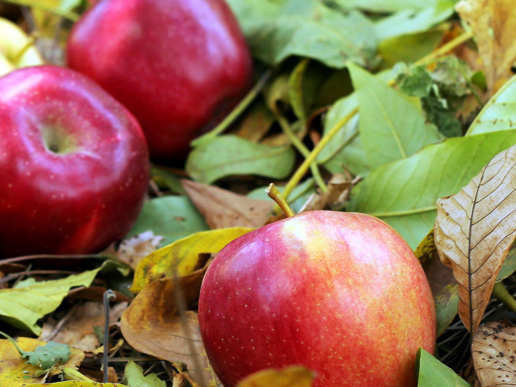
farther from camera: the red apple seen at x=321, y=314 or the yellow leaf seen at x=504, y=0?
Answer: The yellow leaf.
Let me know the depth of the withered brown leaf seen at x=484, y=226.
Answer: About 333 millimetres.
